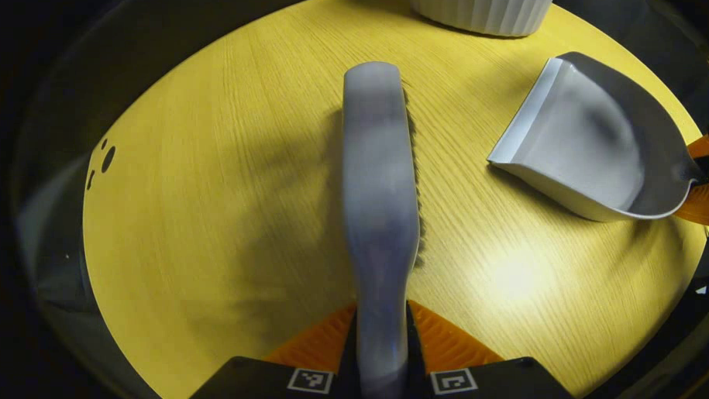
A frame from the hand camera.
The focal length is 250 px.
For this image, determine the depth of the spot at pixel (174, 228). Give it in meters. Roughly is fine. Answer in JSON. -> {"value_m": 0.15}
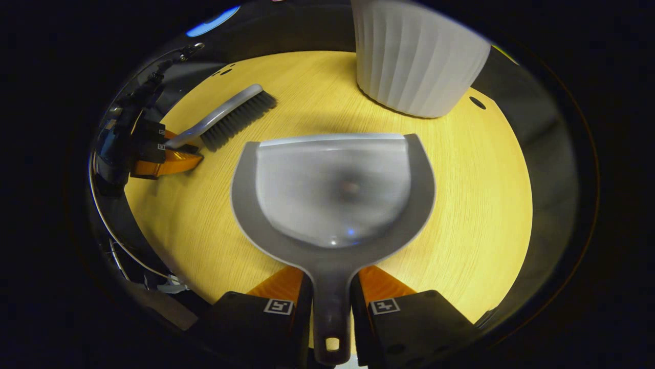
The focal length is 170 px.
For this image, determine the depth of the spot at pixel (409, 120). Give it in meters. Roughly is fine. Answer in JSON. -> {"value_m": 0.19}
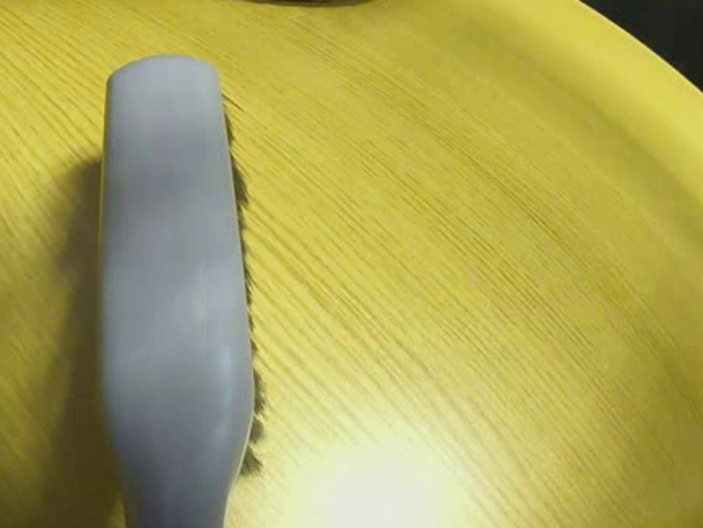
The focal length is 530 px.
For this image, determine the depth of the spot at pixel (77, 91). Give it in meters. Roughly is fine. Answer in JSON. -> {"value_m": 0.15}
